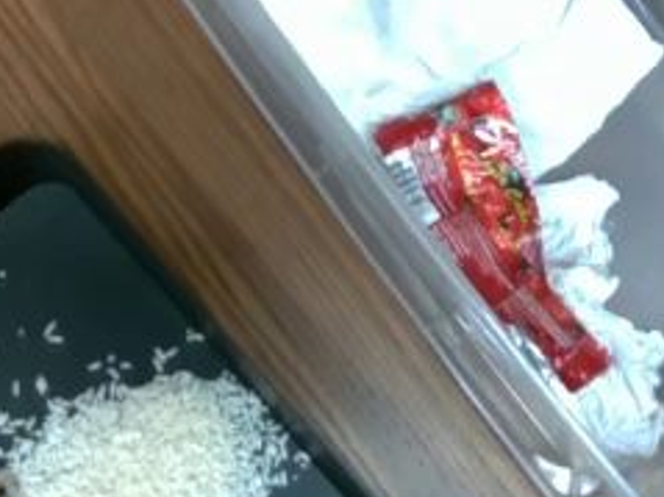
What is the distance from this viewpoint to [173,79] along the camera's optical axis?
0.411m

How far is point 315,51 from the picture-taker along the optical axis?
0.403 meters

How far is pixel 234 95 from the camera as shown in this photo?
0.412 m

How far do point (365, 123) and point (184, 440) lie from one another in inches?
6.18

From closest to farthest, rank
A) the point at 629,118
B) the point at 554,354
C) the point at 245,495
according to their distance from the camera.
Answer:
the point at 554,354
the point at 245,495
the point at 629,118

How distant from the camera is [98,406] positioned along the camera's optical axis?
390 millimetres

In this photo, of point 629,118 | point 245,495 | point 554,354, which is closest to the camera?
point 554,354

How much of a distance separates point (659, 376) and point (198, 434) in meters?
0.216

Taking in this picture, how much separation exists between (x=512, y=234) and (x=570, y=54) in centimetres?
9.5

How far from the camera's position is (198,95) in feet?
1.347

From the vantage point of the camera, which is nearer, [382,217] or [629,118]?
[382,217]

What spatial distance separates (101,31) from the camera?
0.410 metres

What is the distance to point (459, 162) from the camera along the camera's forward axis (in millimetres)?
378

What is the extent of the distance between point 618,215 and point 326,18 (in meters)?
0.162

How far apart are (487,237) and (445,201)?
23 millimetres

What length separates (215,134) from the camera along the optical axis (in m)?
0.410

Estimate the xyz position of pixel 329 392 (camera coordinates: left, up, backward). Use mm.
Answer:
(1, -65, -402)

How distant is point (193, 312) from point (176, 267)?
21 mm

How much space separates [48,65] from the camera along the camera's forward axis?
1.331ft

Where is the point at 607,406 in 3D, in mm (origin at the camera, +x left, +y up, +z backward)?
(-117, -67, -372)

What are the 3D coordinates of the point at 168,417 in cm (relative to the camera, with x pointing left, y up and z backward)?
(7.1, -7.4, -39.2)

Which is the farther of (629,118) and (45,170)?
(629,118)
